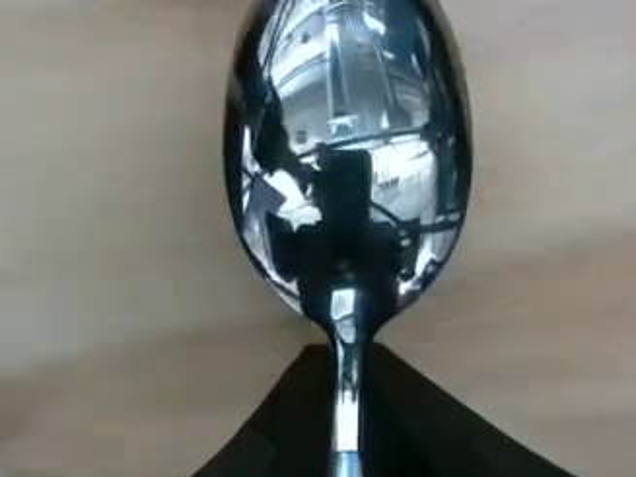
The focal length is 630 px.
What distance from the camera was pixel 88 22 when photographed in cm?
9.9

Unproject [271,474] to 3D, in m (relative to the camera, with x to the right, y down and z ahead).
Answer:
(-0.005, 0.024, 0.062)

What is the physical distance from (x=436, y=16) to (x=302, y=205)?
32 millimetres

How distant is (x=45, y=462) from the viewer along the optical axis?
12.2cm

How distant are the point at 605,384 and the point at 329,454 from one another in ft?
0.25

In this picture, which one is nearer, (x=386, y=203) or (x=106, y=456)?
(x=386, y=203)

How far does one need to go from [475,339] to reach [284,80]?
0.06m

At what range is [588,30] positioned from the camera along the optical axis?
103 millimetres

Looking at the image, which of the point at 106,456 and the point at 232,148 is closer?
the point at 232,148

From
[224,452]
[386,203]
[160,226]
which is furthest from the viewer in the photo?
[160,226]

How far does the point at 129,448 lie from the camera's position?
4.77 inches

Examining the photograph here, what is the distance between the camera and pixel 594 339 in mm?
118

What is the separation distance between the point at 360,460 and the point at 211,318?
1.51 inches

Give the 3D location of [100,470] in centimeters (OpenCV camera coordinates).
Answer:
(-4.4, 4.7, 12.2)

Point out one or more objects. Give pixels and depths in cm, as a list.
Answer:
- spoon (343,123): 8.6 cm

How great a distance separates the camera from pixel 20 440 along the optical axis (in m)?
0.12

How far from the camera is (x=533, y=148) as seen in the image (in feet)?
0.35

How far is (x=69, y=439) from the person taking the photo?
120 mm
